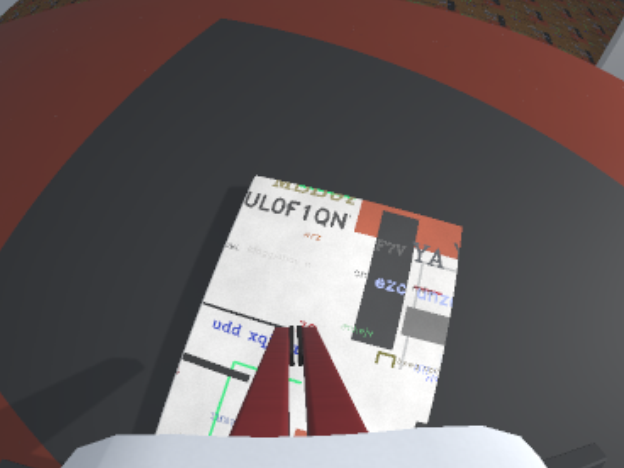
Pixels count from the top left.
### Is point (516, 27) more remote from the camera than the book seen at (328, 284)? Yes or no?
Yes

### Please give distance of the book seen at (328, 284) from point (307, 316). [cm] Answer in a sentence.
The 3D distance between the book seen at (328, 284) and point (307, 316) comes to 1.8 cm.

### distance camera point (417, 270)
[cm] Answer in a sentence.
The scene depth at point (417, 270) is 17.4 cm.

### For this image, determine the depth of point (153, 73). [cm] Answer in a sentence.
The camera is separated from point (153, 73) by 27.1 cm.

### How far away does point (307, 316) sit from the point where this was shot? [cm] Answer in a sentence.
The distance from the camera to point (307, 316) comes out to 16.5 cm.

